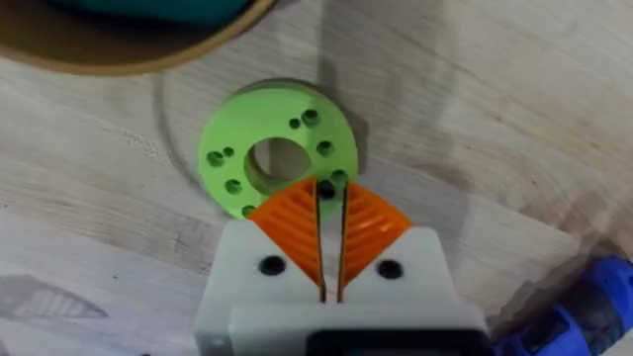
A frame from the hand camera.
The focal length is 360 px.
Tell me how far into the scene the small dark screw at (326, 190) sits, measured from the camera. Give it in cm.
19.3 cm
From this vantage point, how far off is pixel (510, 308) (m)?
0.277 m
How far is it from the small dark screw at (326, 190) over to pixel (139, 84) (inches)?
4.7 in
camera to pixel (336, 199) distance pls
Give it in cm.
19.4 cm
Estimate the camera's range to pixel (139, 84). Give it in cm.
19.9 cm
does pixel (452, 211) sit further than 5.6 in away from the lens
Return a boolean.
true
